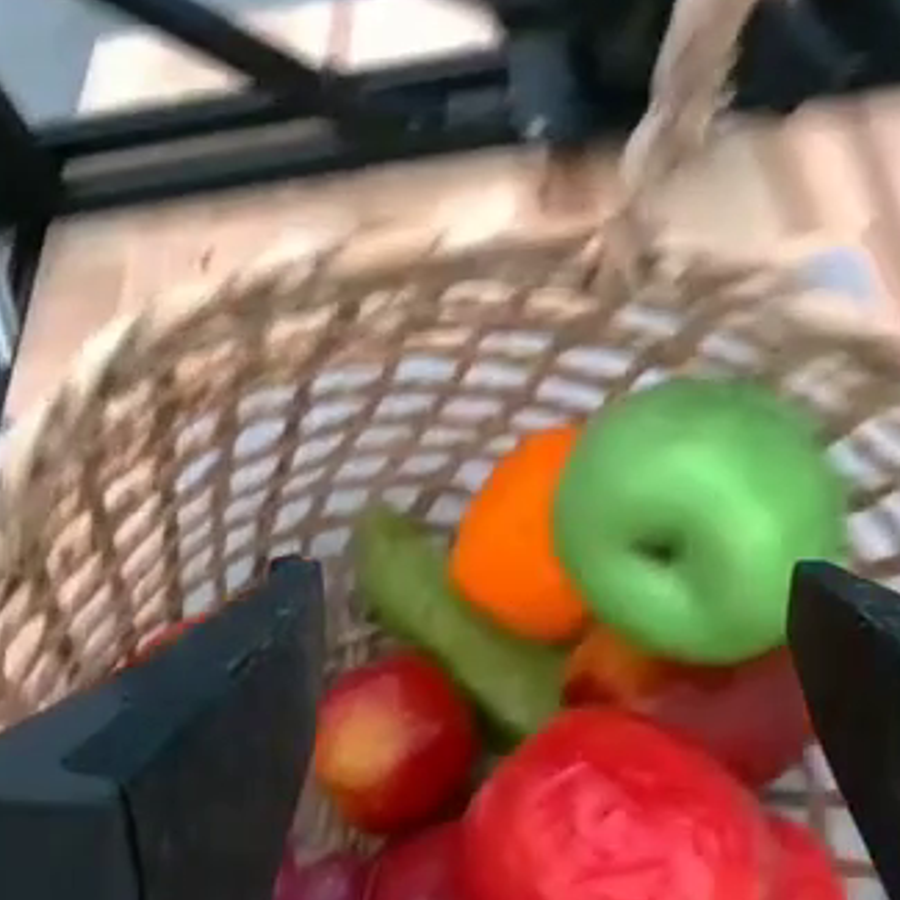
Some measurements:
> How far must the fingertips go to be at the green apple @ [693, 522]? Round it. Say it as you would aloud.
Thirteen centimetres
